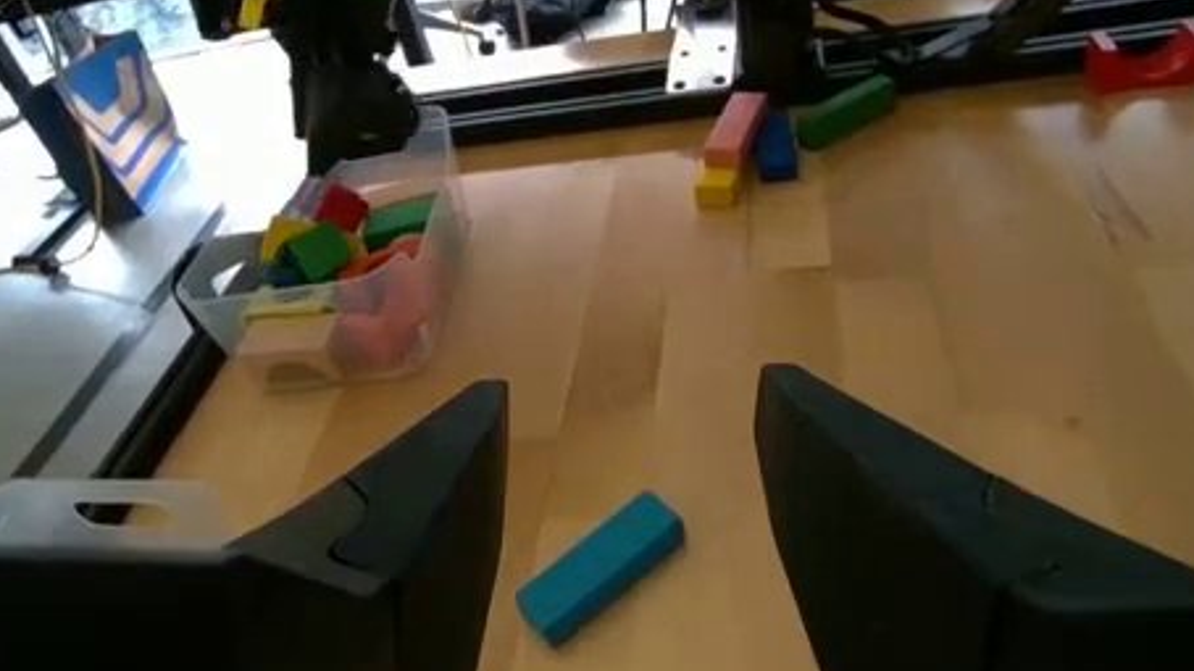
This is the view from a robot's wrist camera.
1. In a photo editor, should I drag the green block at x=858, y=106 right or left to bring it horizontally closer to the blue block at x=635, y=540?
left
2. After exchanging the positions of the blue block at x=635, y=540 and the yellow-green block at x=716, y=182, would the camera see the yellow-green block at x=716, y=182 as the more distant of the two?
no
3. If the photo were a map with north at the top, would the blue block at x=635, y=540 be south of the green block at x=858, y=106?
yes
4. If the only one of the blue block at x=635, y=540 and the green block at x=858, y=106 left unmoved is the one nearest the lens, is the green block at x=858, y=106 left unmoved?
no
